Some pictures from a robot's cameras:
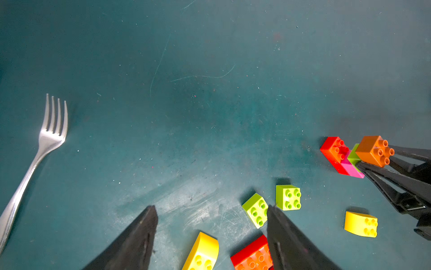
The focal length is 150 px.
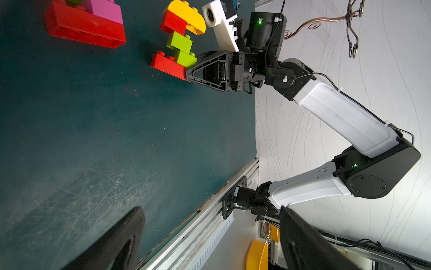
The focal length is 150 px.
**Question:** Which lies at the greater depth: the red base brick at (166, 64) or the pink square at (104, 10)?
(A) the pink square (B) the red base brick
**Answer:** (B)

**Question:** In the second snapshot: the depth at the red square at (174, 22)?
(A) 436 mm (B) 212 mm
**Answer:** (B)

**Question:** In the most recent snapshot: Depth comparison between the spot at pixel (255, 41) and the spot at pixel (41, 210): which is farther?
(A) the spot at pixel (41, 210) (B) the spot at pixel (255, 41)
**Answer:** (B)

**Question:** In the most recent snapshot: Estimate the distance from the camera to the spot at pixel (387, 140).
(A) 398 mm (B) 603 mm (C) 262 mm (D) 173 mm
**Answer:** (C)

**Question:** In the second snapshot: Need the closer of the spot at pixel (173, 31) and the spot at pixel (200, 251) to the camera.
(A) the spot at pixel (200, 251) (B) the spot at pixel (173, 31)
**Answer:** (B)

